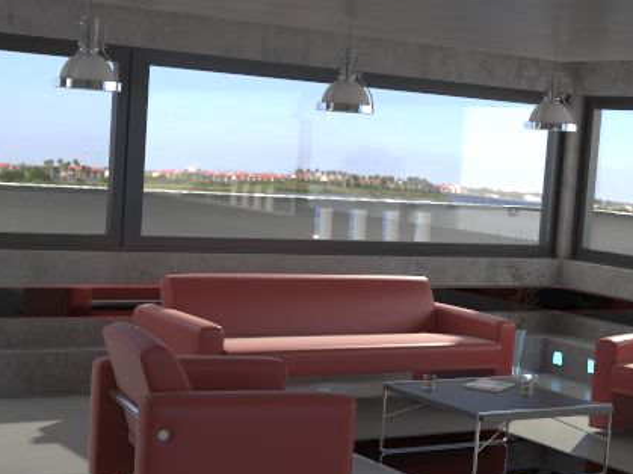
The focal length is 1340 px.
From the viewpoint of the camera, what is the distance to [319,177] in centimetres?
1087

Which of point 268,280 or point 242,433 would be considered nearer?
point 242,433

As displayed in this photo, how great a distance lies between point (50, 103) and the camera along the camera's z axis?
380 inches

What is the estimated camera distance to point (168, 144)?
33.3 feet

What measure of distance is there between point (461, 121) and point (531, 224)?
1233mm

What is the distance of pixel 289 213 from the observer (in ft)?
35.3

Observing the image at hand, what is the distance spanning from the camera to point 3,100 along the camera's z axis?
948cm

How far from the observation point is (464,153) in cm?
1162

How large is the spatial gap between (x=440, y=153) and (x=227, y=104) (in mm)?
2084

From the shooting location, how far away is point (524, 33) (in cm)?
848

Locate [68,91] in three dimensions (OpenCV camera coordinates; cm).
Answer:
(-176, -104, 972)

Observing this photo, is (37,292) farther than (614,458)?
Yes

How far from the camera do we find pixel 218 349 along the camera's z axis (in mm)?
8518

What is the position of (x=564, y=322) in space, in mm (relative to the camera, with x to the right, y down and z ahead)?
(2251, 775, 12056)

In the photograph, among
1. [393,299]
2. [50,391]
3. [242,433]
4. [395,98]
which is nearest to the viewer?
[242,433]

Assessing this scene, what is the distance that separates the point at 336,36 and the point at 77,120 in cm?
220

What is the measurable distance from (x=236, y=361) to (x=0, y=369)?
2.58 meters

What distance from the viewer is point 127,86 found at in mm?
9885

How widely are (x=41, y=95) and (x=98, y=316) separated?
5.34ft

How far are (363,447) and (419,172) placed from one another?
3.65 meters

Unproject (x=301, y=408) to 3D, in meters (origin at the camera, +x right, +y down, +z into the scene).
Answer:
(-0.07, 0.81, 6.28)

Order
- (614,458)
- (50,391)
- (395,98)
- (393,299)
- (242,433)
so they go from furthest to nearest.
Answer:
1. (395,98)
2. (393,299)
3. (50,391)
4. (614,458)
5. (242,433)

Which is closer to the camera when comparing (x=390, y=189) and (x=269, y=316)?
(x=269, y=316)
